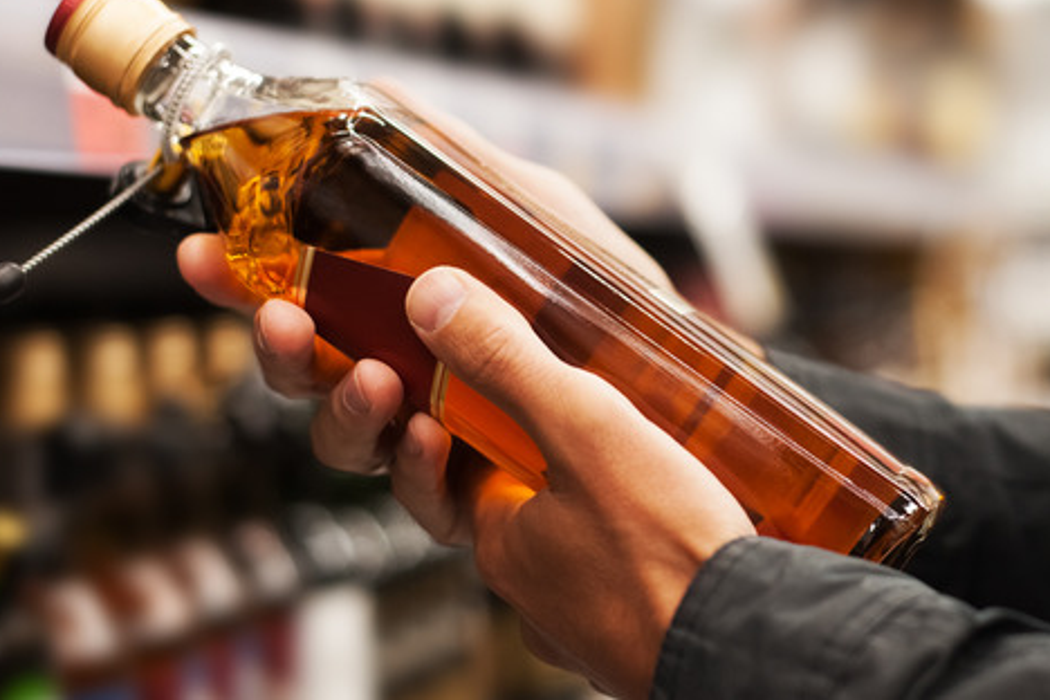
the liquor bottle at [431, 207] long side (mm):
274
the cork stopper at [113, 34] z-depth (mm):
641
